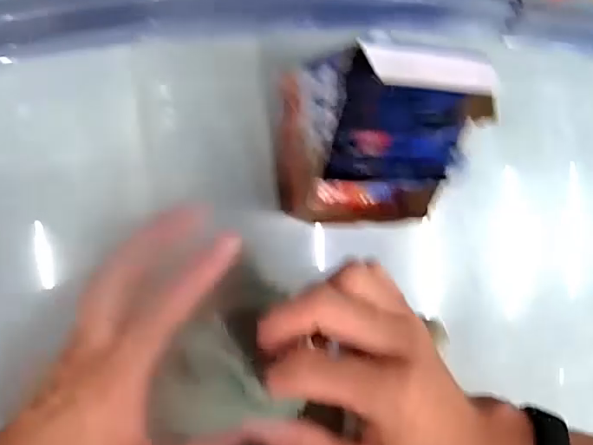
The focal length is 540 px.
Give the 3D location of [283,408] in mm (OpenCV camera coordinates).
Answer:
(-4, 79, 220)

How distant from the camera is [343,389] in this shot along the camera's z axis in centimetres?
20.7

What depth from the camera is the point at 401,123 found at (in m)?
0.401

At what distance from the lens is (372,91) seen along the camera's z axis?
0.376 m

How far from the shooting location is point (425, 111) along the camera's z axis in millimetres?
404

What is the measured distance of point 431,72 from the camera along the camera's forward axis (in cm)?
33.9

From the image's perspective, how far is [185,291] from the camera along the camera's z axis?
0.724ft

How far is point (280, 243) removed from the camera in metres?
0.500

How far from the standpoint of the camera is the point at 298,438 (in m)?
0.222

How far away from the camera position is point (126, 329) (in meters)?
0.227
